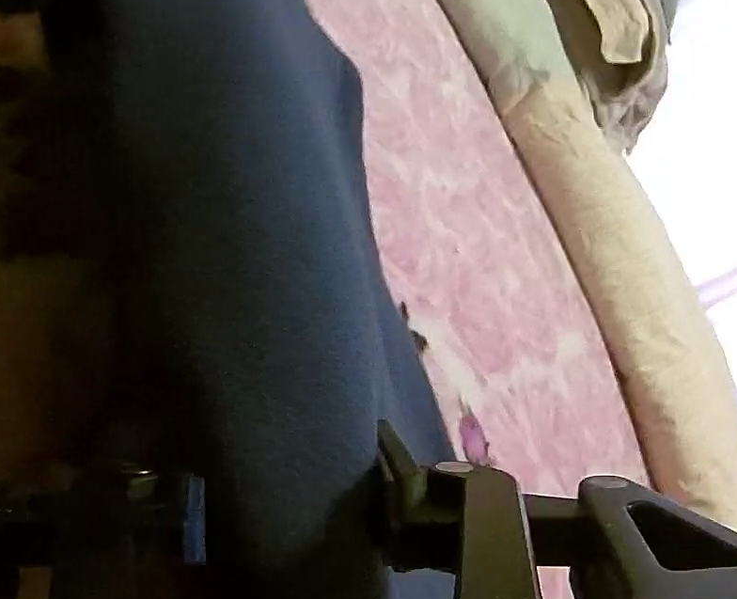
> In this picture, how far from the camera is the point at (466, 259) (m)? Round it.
0.49 metres
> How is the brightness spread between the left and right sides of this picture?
The left side is very dark, while the right side is bright and washed out in places.
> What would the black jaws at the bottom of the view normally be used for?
gripping and picking up objects
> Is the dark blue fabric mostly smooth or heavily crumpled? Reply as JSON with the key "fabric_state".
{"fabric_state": "mostly smooth"}
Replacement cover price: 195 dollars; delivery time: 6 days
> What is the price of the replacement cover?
The replacement cover costs 195 dollars.
